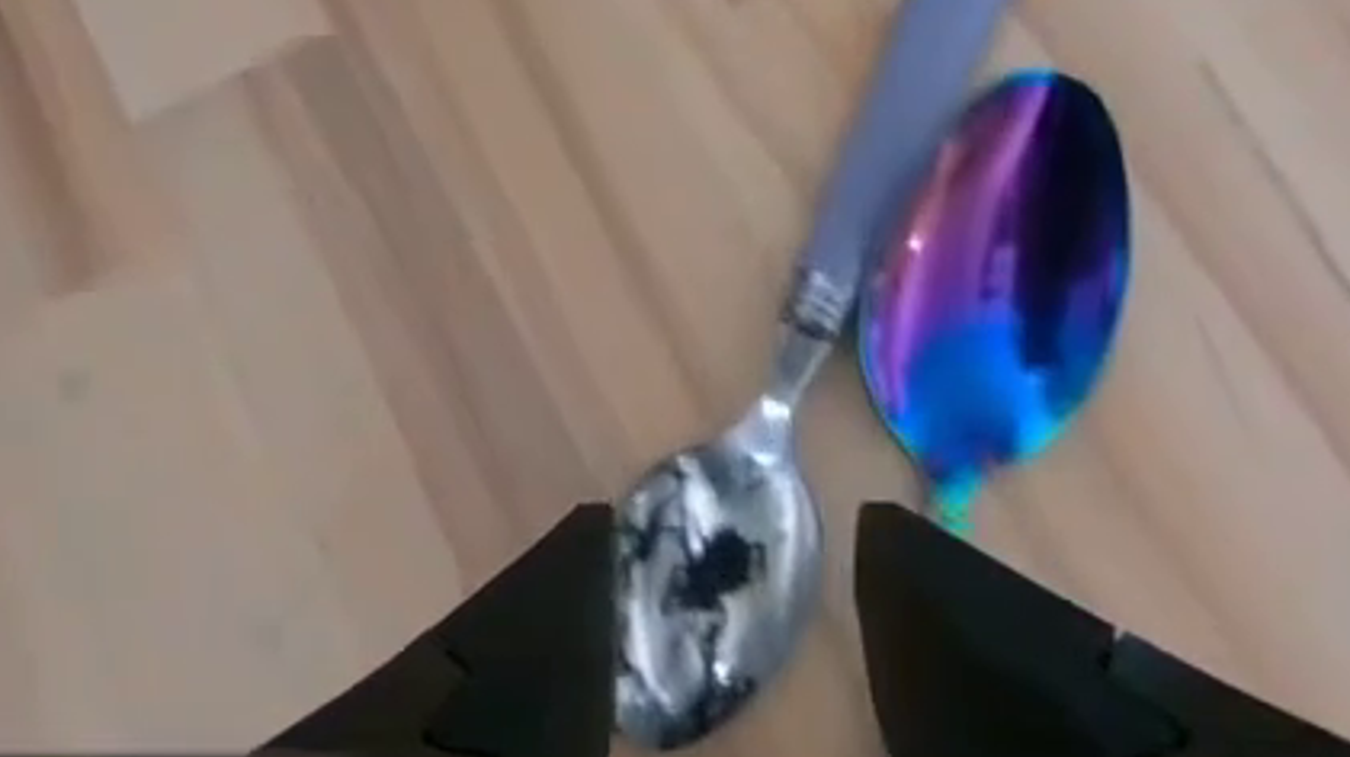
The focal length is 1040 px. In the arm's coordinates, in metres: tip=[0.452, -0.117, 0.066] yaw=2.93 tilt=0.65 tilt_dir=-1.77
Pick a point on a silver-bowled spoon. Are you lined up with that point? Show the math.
Silver-bowled spoon: at (726, 562)
Where the gripper would land if it went straight down: (721, 588)
Gap right in the picture ≈ 0.001 m
Gap up in the picture ≈ 0.004 m
Picture right, in the arm's axes = (cos(yaw), sin(yaw)) = (cos(2.93), sin(2.93)) = (-0.978, 0.210)
Picture up, in the arm's axes = (-sin(yaw), cos(yaw)) = (-0.210, -0.978)
Move = gap right × picture right + gap up × picture up = 0.001 × (-0.978, 0.210) + 0.004 × (-0.210, -0.978) = (-0.002, -0.004) m
Target = tip + move = (0.452, -0.117) + (-0.002, -0.004) = (0.450, -0.121) m
Length of the move = √((-0.002)² + (-0.004)²) = 0.004 m
Lined up (within 0.02 m)? 0.004 < 0.02, so yes
